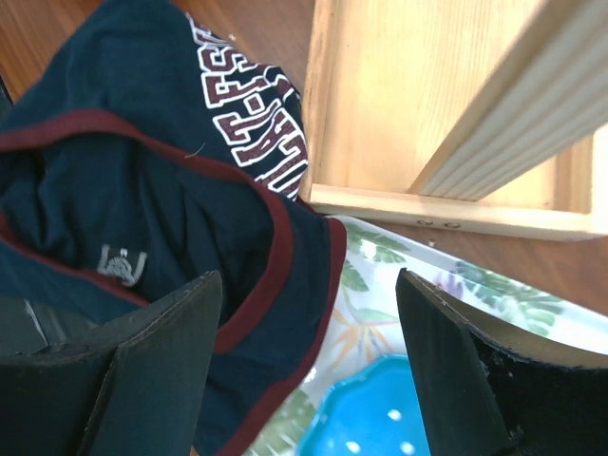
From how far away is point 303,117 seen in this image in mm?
294

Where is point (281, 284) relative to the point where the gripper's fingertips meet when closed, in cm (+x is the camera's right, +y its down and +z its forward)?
(-1.7, 1.3, 8.0)

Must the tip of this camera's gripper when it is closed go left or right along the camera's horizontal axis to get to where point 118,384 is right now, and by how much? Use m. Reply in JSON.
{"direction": "left", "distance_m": 0.035}

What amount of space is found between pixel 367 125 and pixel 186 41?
0.17m

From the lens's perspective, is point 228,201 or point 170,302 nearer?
point 170,302

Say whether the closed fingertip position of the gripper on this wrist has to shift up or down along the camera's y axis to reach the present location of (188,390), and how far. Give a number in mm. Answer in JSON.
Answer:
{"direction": "down", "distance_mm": 28}

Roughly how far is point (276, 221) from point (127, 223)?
0.491ft

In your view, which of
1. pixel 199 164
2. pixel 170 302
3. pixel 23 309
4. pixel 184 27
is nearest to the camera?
pixel 170 302

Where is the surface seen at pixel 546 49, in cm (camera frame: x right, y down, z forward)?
(6.7, -5.2, 10.5)

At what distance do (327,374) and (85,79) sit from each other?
11.96 inches

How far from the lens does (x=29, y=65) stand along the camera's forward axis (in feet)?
1.26

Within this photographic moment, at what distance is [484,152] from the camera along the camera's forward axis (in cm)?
18.2

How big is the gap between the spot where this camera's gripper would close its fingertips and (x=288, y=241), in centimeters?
8.6

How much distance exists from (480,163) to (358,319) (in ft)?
0.56

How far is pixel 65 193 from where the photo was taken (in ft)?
1.01

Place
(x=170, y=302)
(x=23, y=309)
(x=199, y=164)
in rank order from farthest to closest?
(x=23, y=309) > (x=199, y=164) > (x=170, y=302)

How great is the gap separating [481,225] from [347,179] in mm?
118

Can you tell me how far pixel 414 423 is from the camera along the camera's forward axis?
29.4cm

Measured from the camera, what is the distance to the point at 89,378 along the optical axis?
61 millimetres

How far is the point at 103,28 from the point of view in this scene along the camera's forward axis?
0.28 meters

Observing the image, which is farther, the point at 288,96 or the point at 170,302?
the point at 288,96

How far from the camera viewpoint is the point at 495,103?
0.14 m

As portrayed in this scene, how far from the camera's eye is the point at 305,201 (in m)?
0.28

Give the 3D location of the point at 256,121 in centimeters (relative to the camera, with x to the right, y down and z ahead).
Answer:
(-4.3, -8.9, 29.6)

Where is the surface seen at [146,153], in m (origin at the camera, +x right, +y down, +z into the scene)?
(-0.126, -0.062, 0.285)

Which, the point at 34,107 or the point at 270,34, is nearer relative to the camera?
the point at 34,107

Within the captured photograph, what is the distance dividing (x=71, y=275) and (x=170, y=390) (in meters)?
0.25
